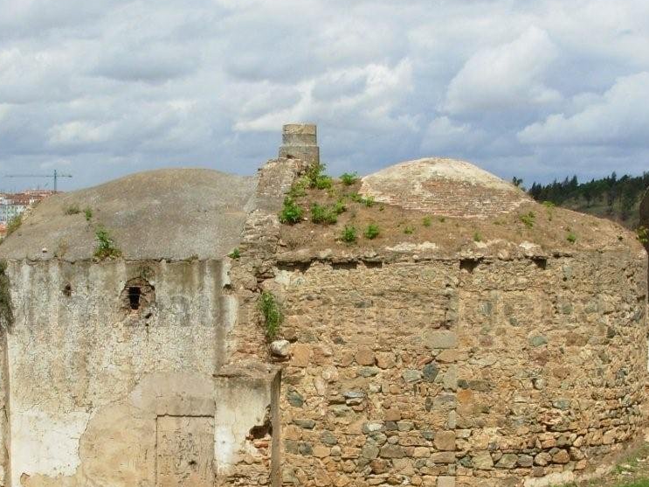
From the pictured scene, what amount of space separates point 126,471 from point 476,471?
165 inches

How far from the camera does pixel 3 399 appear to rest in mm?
12863

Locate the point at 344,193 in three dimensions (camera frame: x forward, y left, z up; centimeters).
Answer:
(1380, -26, 64)

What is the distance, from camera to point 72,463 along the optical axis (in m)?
12.7

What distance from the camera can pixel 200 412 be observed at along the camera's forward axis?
12383 millimetres

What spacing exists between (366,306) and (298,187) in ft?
7.19

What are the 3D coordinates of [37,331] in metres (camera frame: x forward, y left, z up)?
(12.90, 3.53, -1.08)

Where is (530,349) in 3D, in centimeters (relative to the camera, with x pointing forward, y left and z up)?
(1250, -245, -126)

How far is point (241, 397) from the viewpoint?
11.9 m

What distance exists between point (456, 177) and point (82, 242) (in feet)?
15.8

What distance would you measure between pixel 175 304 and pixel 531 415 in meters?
4.44

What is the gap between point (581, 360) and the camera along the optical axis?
41.8 feet

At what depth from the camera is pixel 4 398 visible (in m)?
12.9

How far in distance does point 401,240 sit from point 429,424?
2196 millimetres

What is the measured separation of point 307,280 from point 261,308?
645 millimetres

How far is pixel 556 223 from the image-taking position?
13.4 metres

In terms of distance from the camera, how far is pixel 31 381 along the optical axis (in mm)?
12876

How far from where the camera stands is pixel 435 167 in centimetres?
1393
